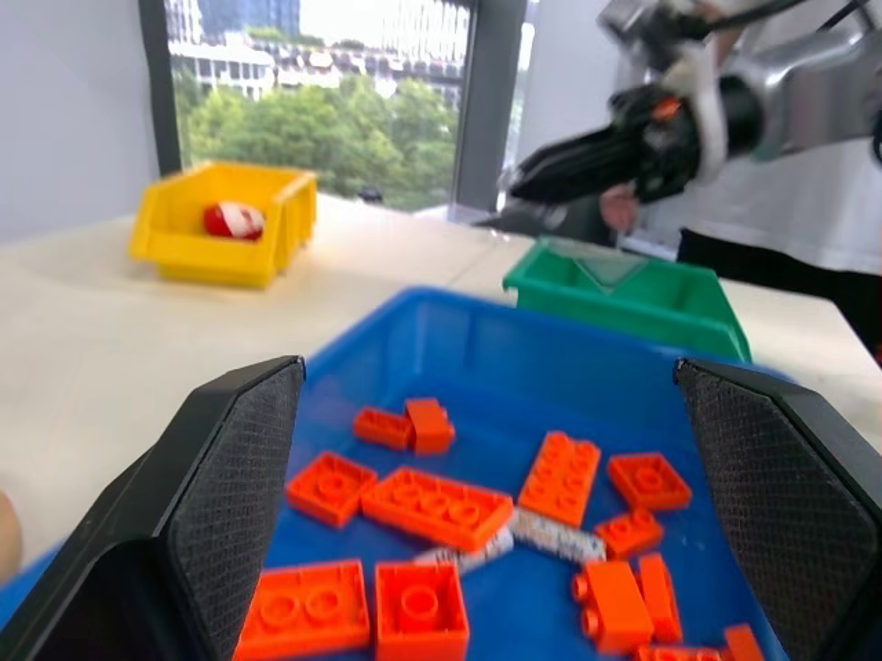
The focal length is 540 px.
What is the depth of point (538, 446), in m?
0.309
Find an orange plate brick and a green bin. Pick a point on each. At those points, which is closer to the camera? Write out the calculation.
Orange plate brick: at (451, 512), depth ≈ 23.1 cm
Green bin: at (691, 289), depth ≈ 44.2 cm
Depths: 23.1 < 44.2
Closer to the camera: orange plate brick
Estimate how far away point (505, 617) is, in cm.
21.2
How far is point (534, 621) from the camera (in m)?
0.212
